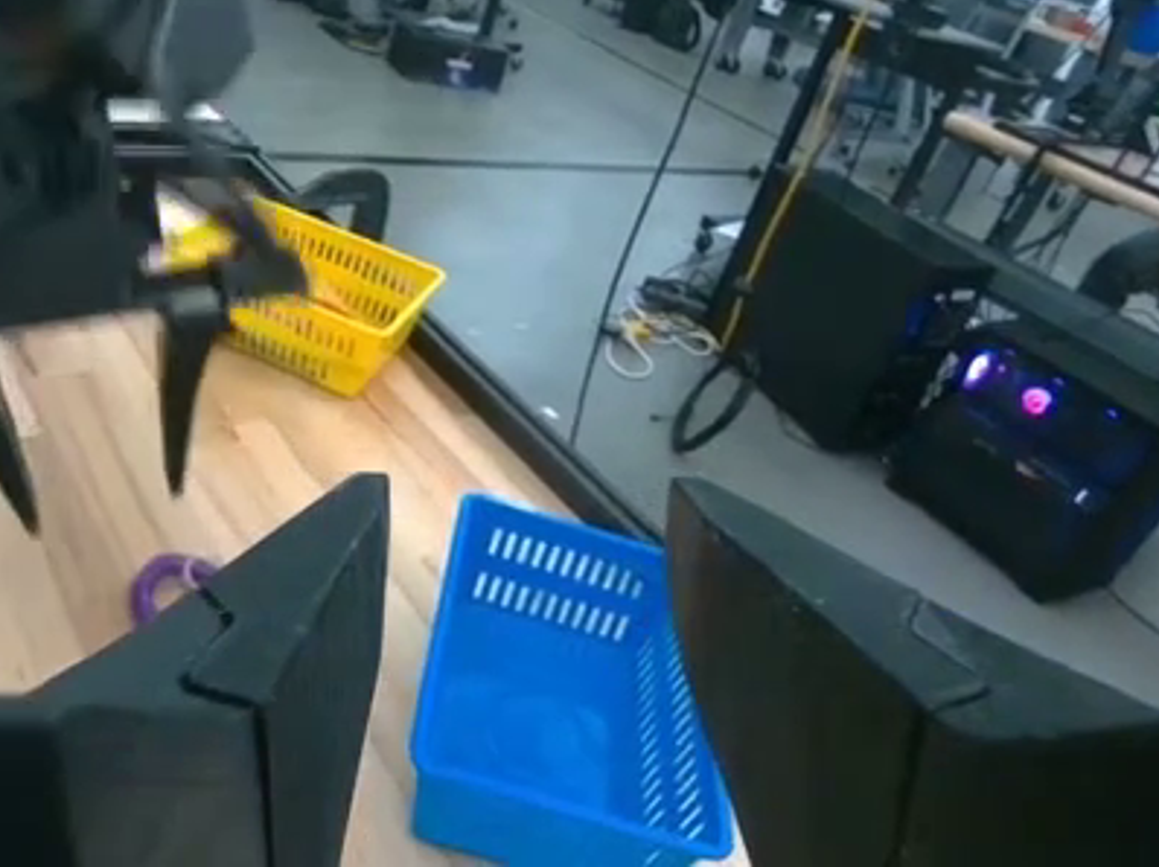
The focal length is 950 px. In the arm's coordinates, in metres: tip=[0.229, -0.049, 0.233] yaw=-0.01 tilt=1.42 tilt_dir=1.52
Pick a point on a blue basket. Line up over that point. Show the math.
Blue basket: pixel (563, 760)
Going straight down, the gripper lands: below the image
Gap right in the image ≈ 0.102 m
Gap up in the image ≈ 0.170 m
Image right, in the arm's axes = (cos(yaw), sin(yaw)) = (cos(-0.01), sin(-0.01)) = (1.000, -0.010)
Image up, in the arm's axes = (-sin(yaw), cos(yaw)) = (0.010, 1.000)
Move = gap right × image right + gap up × image up = 0.102 × (1.000, -0.010) + 0.170 × (0.010, 1.000) = (0.104, 0.169) m
New position = tip + move = (0.229, -0.049) + (0.104, 0.169) = (0.333, 0.120) m
Length of the move = √(0.104² + 0.169²) = 0.198 m
Lined up already (within 0.02 m)? 0.198 ≥ 0.02, so no
